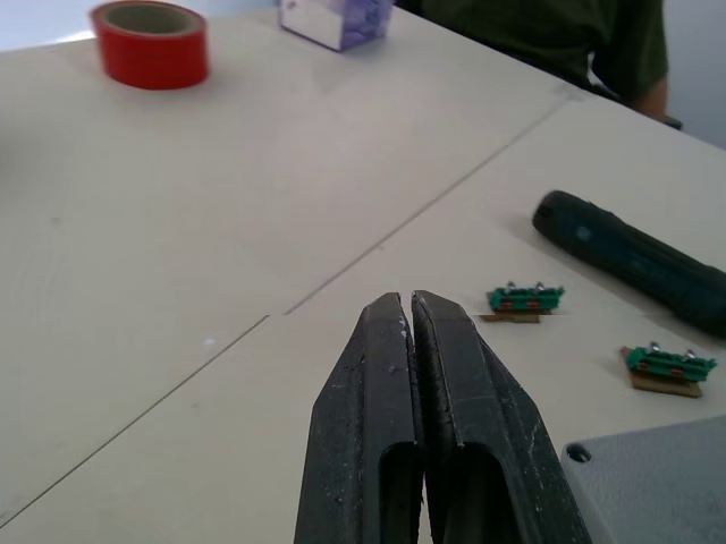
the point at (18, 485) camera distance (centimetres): 17.6
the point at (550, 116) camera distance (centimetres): 54.7
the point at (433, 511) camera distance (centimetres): 6.4
